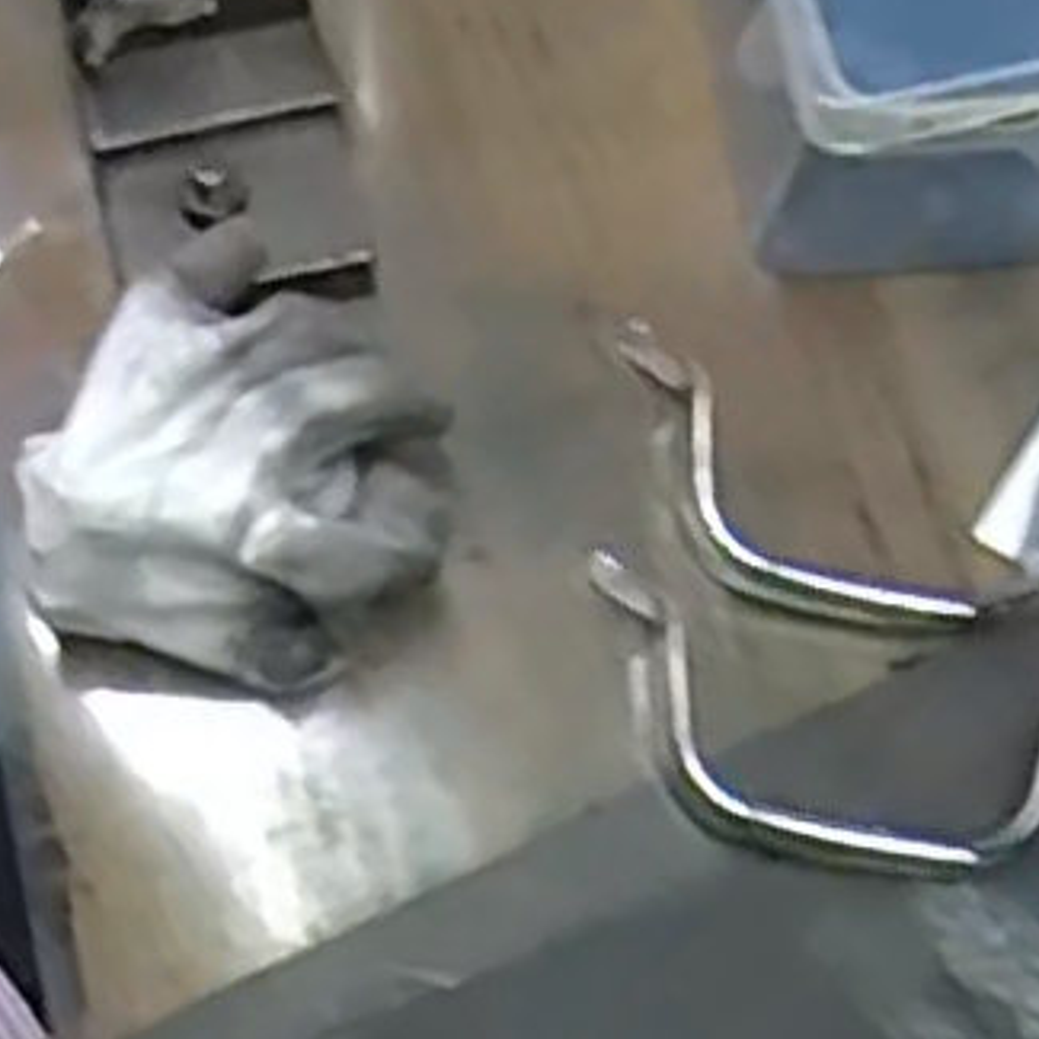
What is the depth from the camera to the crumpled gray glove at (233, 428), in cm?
46.3
